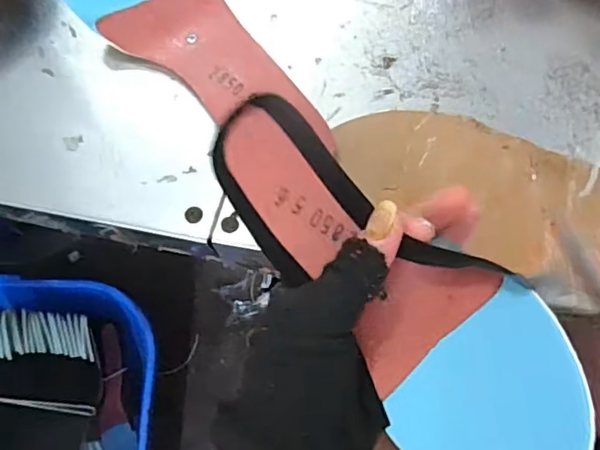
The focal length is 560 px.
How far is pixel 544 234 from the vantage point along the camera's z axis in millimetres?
308

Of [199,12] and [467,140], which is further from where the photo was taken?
[199,12]

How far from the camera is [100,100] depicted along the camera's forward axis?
0.380 metres

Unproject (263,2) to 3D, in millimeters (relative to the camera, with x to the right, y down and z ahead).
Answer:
(-22, -147, 384)

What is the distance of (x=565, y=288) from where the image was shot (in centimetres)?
29.8

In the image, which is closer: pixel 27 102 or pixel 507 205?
pixel 507 205

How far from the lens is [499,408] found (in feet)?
0.597

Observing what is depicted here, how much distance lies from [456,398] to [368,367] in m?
0.047

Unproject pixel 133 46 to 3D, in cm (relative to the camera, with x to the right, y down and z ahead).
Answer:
(-9.9, -11.0, 37.3)

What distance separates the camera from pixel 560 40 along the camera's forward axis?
1.125ft

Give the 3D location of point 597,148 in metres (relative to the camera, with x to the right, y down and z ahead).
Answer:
(0.180, -0.047, 0.317)

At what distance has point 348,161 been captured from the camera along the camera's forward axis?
341 millimetres

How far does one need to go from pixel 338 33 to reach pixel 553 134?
0.503ft

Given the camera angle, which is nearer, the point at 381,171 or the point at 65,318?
the point at 381,171

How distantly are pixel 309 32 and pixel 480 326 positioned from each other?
24.5cm

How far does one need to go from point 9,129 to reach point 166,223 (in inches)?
4.70

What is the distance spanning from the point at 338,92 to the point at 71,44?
17.6 centimetres

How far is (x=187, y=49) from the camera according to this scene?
370 mm

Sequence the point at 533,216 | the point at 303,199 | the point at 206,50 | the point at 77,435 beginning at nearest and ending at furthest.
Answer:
the point at 303,199, the point at 533,216, the point at 206,50, the point at 77,435

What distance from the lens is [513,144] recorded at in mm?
325

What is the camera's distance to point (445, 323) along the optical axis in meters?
0.219

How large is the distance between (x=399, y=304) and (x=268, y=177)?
89 mm

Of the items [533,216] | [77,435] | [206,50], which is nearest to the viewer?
[533,216]
